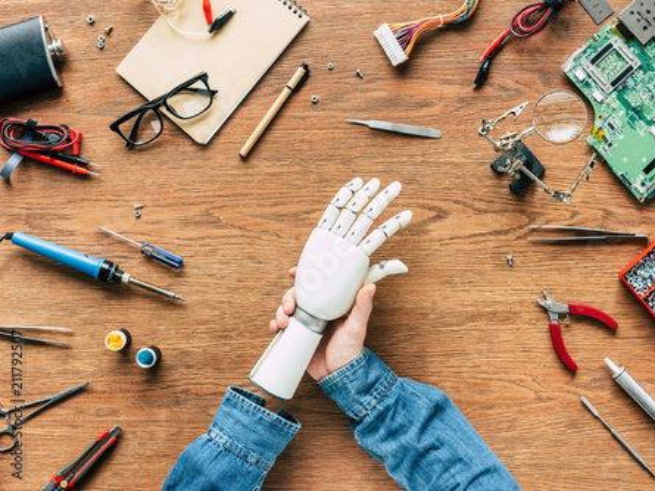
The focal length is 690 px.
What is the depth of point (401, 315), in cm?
91.0
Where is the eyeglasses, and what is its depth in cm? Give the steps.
Position in the image: (174, 106)
Edges: (118, 134), (208, 87)
Apparent size = √((208 − 118)² + (134 − 87)²) = 102 px
Physical size ≈ 13.5 cm
Depth = focal length × physical size ÷ apparent size = 690 × 13.5 ÷ 102 = 91.3 cm
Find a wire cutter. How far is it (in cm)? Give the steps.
Position in the image: (567, 312)
Edges: (549, 319), (614, 330)
Apparent size = √((614 − 549)² + (330 − 319)²) = 66 px
Physical size ≈ 8.5 cm
Depth = focal length × physical size ÷ apparent size = 690 × 8.5 ÷ 66 = 88.9 cm
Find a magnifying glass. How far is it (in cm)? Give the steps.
Position in the image: (558, 116)
Edges: (521, 134), (585, 105)
Apparent size = √((585 − 521)² + (134 − 105)²) = 70 px
Physical size ≈ 9.1 cm
Depth = focal length × physical size ÷ apparent size = 690 × 9.1 ÷ 70 = 89.7 cm
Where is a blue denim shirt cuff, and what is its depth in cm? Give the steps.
Position in the image: (252, 428)
Edges: (218, 409), (284, 446)
Apparent size = √((284 − 218)² + (446 − 409)²) = 76 px
Physical size ≈ 9.4 cm
Depth = focal length × physical size ÷ apparent size = 690 × 9.4 ÷ 76 = 85.3 cm
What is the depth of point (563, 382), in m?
0.90
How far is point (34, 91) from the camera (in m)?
0.92
